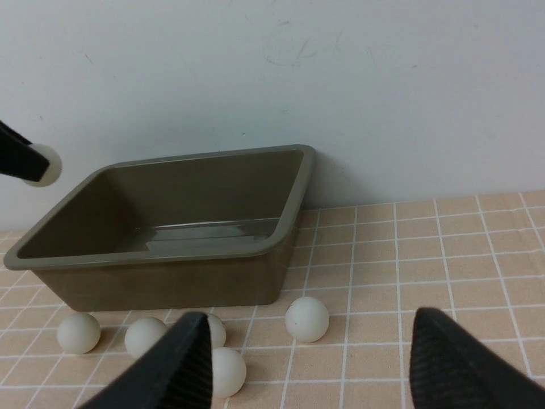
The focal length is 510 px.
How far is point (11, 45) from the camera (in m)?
0.64
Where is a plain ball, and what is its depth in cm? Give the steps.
Location: (78, 330)
Endpoints: (78, 312), (78, 354)
Size in the image = 354 - 312 = 42 px
Actual size ≈ 4.0 cm
Distance = focal length * actual size / size in the image = 510 * 4.0 / 42 = 48.6 cm
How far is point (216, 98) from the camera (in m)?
0.63
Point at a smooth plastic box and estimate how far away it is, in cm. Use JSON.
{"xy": [166, 236], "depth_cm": 68.1}
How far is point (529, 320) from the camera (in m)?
0.44
